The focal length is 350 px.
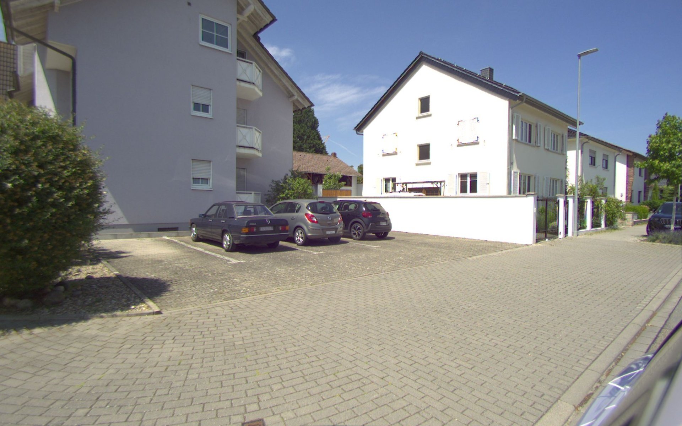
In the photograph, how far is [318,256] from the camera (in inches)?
362

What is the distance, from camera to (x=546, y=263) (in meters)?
8.90

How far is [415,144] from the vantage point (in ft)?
73.2

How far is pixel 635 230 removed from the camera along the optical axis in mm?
19602

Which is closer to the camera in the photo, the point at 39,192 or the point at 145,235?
the point at 39,192

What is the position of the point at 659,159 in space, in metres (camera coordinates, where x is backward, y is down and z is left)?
(-14.75, -1.97, -13.53)

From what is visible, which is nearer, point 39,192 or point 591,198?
point 39,192

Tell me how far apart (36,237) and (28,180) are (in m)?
0.66

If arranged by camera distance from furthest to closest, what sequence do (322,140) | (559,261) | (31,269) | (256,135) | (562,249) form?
(322,140)
(256,135)
(562,249)
(559,261)
(31,269)

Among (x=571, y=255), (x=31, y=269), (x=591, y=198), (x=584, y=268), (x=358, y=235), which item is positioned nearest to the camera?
(x=31, y=269)

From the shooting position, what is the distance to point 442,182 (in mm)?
20773

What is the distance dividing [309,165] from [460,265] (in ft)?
92.5

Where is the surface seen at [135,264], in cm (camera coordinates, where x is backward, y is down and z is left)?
(-776, 117, 441)

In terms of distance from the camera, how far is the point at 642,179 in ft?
130

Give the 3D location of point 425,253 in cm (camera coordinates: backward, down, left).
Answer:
(-1002, 121, -253)

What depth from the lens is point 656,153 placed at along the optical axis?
15396 mm

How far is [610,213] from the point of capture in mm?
19959

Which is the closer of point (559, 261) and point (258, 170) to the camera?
point (559, 261)

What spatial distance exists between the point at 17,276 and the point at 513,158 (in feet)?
63.8

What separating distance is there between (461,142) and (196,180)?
558 inches

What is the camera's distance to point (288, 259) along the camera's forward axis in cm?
866

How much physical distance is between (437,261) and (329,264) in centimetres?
277

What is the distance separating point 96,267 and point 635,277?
11297 millimetres
